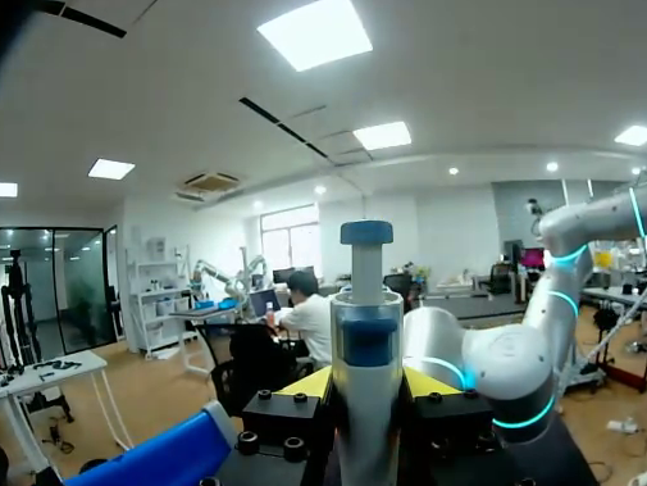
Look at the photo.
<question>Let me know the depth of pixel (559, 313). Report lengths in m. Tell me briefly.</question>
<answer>From the viewpoint of this photo, pixel (559, 313) is 0.30 meters away.</answer>
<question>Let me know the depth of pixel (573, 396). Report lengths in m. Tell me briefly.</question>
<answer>From the viewpoint of this photo, pixel (573, 396) is 1.11 meters away.</answer>
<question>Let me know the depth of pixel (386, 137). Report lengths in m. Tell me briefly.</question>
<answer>From the viewpoint of this photo, pixel (386, 137) is 3.03 meters away.</answer>
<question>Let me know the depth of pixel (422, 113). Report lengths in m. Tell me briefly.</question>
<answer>From the viewpoint of this photo, pixel (422, 113) is 2.51 meters away.</answer>
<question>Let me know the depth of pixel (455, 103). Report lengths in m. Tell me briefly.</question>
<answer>From the viewpoint of this photo, pixel (455, 103) is 2.22 meters away.</answer>
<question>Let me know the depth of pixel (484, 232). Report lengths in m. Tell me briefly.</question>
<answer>From the viewpoint of this photo, pixel (484, 232) is 4.53 meters away.</answer>
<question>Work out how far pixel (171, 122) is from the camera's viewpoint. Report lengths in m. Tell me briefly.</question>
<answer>The range from the camera to pixel (171, 122) is 2.19 meters.</answer>
